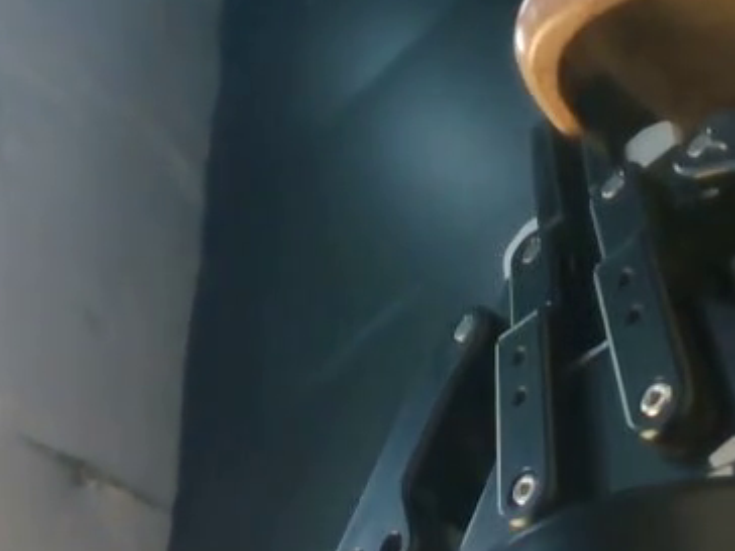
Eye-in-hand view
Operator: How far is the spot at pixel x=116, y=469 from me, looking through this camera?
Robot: The range from the camera to the spot at pixel x=116, y=469 is 235.3 centimeters.
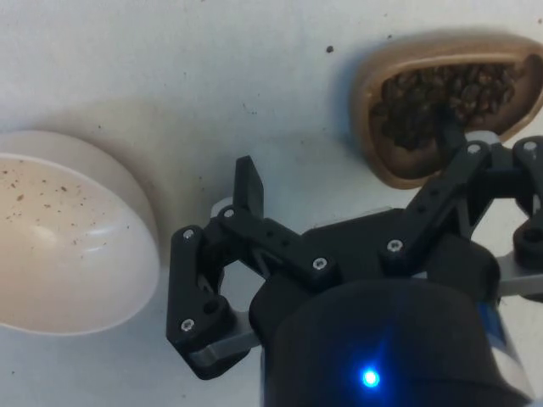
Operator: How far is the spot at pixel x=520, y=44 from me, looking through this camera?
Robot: The range from the camera to the spot at pixel x=520, y=44 is 22.8 centimeters.
